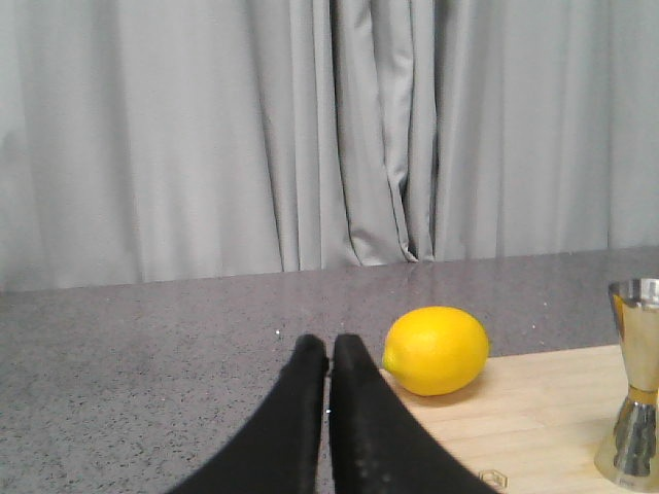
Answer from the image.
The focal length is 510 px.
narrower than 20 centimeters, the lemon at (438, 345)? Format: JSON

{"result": true}

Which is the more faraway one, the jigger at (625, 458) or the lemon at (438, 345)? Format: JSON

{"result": "lemon"}

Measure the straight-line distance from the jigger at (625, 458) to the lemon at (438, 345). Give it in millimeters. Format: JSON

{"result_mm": 127}

